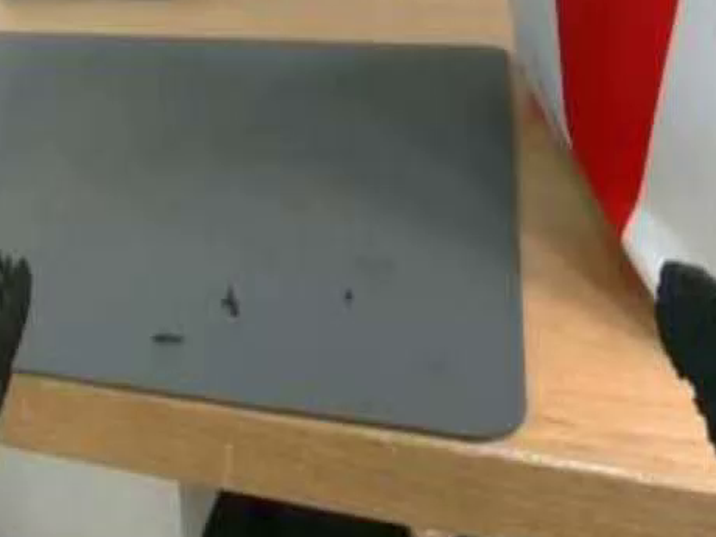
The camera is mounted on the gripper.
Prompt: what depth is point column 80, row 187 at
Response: 351 mm or so.

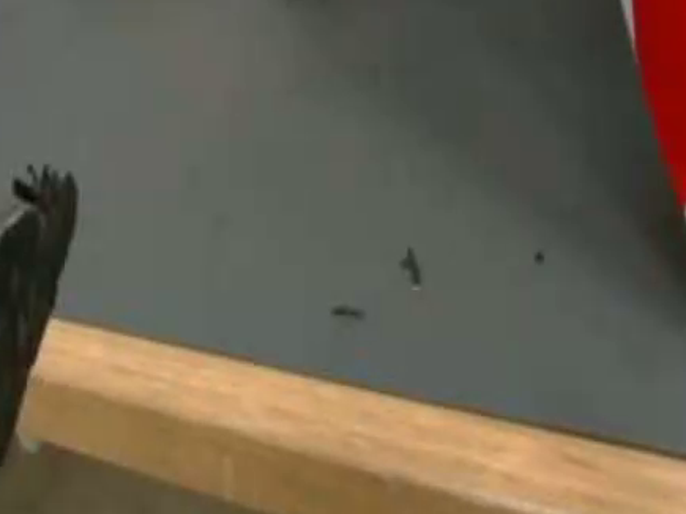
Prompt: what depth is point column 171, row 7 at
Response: 438 mm or so.

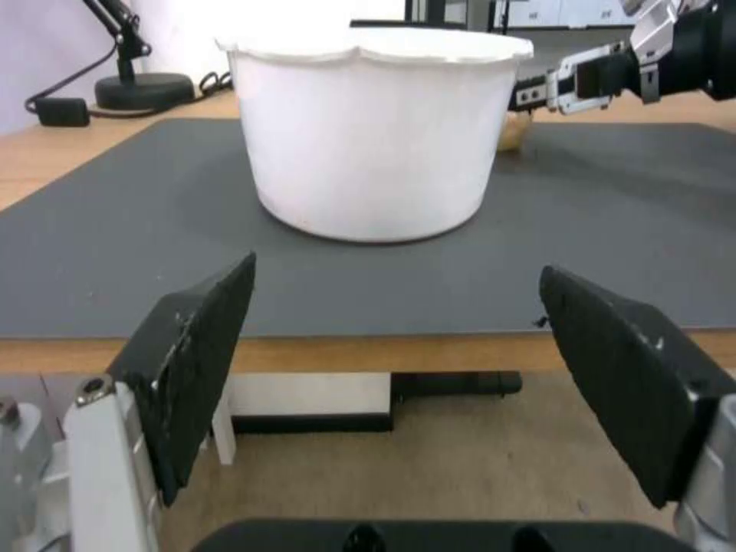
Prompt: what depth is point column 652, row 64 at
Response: 315 mm or so.

